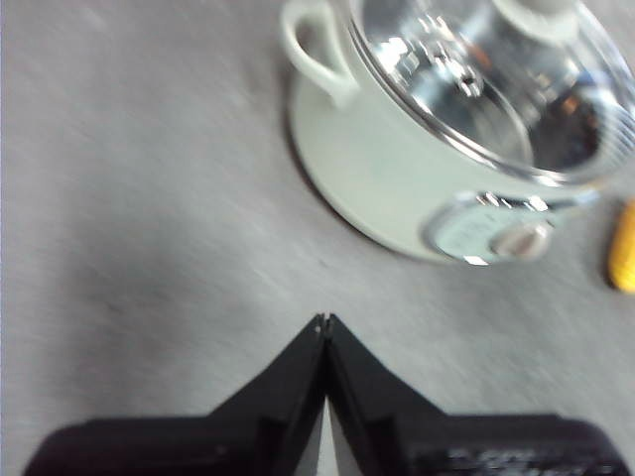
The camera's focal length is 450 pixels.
Picture the camera frozen in place: which way must the yellow corn at (620,272) move to reach the horizontal centre of the image?
left
Assume the lid at (499,83) stays where it is. Does the gripper need to move right to align with it?
Yes
Would you say my fingertips are to the left of the knob at (521,242)?
Yes
Assuming the yellow corn at (620,272) stays put, should the lid at (499,83) be carried down or up in the picture to reach it?
down
Say the robot moves its gripper 0.18 m forward in the direction it's pointing. Would the fingertips end up short of where they'd be level with the lid at (499,83)?
Yes
